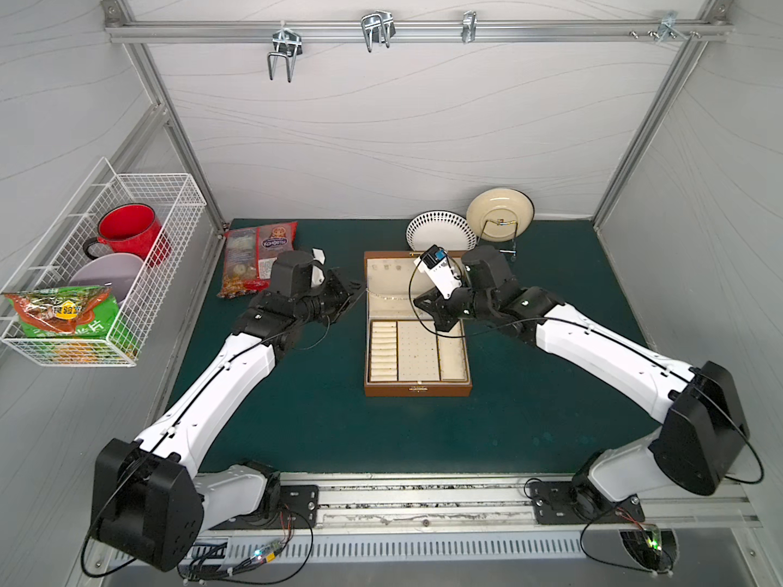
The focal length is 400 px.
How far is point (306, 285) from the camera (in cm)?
63.1
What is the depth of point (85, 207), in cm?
70.5
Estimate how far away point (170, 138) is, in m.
0.998
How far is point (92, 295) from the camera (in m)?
0.557
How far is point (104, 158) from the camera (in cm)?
73.0
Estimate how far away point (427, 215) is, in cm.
120.8
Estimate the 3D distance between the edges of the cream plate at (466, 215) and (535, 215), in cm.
18.1
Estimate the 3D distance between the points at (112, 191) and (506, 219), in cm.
88.9
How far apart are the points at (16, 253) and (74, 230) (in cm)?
8.7
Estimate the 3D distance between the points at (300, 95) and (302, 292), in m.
0.557
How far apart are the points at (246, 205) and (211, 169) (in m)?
0.155
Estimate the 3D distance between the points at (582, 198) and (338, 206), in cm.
73.7
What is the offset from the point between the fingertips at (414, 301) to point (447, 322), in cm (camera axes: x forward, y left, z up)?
-8.8, -5.5, -2.8
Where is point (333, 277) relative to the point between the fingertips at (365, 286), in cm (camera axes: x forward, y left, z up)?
-9.4, 4.8, 2.2
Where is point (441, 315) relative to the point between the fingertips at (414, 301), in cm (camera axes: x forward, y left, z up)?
-9.9, -4.3, -1.3
